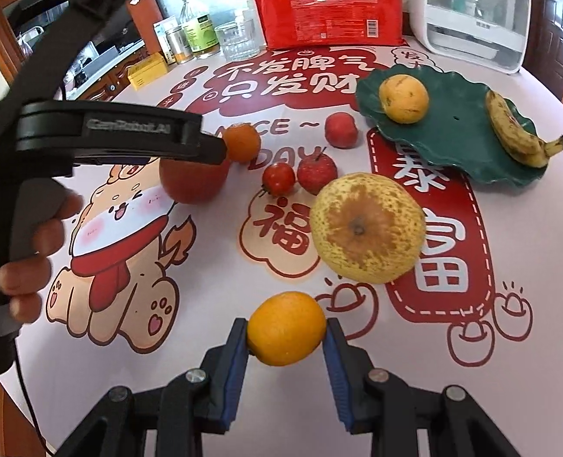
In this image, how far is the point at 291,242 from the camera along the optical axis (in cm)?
19.4

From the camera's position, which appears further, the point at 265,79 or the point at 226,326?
the point at 265,79

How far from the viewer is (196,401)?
0.215 feet

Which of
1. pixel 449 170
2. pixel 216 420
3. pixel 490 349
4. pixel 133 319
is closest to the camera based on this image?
pixel 216 420

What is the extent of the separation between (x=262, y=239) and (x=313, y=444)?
14.8cm

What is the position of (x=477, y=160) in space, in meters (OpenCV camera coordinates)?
(0.189, -0.073, 0.201)

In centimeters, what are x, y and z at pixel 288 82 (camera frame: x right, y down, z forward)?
(0.9, -21.8, 35.2)

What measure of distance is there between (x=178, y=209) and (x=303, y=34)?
429 millimetres

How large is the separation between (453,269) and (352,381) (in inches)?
5.23

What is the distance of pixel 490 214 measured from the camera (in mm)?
175

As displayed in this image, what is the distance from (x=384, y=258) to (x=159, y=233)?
0.630 ft

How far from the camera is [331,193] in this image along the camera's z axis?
14.2cm

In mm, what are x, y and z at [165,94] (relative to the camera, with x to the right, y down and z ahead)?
(-228, -274, 444)

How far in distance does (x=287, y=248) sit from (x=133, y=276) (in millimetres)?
139

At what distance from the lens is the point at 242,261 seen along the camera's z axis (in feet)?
0.631

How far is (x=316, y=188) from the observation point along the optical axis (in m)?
0.202

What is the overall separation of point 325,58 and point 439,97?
0.733ft

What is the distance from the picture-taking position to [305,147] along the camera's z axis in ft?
0.831

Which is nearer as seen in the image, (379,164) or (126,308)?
(126,308)

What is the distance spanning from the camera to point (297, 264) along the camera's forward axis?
0.183 metres

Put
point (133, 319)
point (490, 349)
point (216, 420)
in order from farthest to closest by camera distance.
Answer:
point (133, 319), point (490, 349), point (216, 420)

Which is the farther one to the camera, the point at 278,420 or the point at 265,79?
the point at 265,79

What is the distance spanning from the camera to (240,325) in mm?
107
